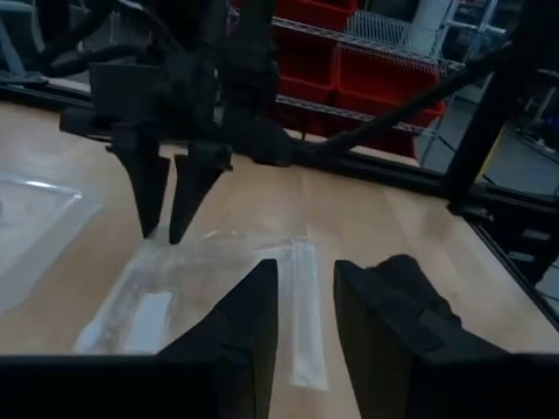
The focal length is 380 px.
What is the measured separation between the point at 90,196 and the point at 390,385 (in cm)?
38.3

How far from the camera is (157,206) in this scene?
0.305m

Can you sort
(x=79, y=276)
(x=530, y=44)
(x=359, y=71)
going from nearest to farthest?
(x=79, y=276) < (x=530, y=44) < (x=359, y=71)

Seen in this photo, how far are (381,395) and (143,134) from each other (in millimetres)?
253

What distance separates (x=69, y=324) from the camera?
9.56 inches

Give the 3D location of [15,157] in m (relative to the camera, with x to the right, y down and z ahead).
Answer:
(-0.298, -0.058, 0.417)

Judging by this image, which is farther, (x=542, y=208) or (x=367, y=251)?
(x=542, y=208)

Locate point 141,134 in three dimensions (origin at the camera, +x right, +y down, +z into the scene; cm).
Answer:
(-10.1, -5.5, 27.4)

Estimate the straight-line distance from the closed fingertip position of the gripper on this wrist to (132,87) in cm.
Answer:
19.3

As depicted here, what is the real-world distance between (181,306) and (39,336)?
3.61 inches

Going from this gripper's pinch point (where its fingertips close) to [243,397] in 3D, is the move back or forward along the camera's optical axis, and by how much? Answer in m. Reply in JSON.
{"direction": "back", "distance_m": 0.055}

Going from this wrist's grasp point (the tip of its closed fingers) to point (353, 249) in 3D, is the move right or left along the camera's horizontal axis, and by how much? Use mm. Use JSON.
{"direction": "right", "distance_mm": 72}

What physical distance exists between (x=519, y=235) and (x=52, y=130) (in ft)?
2.400

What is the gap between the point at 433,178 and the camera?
642mm

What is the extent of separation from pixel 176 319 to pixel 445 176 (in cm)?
50.1

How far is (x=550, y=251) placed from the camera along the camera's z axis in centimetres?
64.0

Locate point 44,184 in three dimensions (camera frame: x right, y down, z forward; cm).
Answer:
(-24.2, -2.6, 38.1)

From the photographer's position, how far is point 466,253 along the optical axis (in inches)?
18.26

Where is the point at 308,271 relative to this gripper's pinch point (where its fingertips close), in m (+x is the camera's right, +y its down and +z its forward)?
(0.019, 0.039, 0.247)

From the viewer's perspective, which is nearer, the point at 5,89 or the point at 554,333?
the point at 554,333

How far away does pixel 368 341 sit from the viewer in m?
0.077

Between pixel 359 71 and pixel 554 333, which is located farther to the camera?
pixel 359 71

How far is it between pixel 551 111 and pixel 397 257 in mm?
6062

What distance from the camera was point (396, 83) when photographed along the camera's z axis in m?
2.043

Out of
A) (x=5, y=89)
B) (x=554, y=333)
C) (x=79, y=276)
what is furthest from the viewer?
(x=5, y=89)

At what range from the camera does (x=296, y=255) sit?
0.376m

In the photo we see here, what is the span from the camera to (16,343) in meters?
0.222
